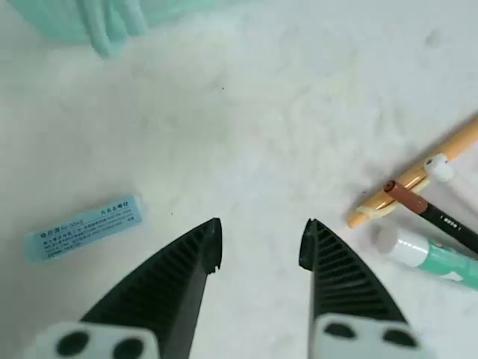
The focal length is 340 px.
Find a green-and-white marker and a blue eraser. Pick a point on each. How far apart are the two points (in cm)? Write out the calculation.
Green-and-white marker: at (437, 261), depth: about 19.6 cm
Blue eraser: at (83, 228), depth: about 17.6 cm
Offset across the image: about 19.7 cm
Depth offset = 19.6 - 17.6 = 2.0 cm
Straight-line distance = sqrt(offset across the image^2 + depth offset^2) = sqrt(19.7^2 + 2.0^2) = 19.8 cm
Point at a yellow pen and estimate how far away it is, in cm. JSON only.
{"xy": [419, 176], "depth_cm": 21.0}
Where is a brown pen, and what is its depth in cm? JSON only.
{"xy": [437, 217], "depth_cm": 20.0}
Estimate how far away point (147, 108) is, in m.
0.196
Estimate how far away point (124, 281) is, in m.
0.094
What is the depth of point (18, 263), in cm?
17.9
